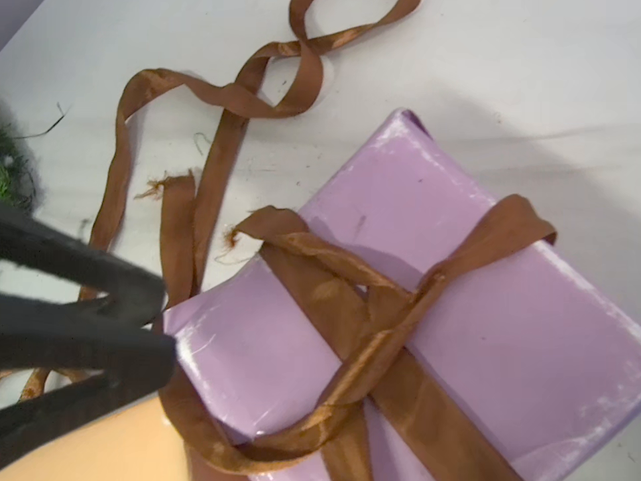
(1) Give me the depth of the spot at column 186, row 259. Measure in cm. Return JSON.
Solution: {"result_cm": 29.7}
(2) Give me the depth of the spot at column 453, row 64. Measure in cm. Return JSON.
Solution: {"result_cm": 28.5}
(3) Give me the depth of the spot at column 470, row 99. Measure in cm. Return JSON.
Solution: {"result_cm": 27.1}
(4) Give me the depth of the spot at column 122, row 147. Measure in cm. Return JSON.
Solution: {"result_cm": 35.7}
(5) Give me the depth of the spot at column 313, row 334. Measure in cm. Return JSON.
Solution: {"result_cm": 16.6}
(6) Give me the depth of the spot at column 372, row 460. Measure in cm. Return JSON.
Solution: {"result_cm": 14.2}
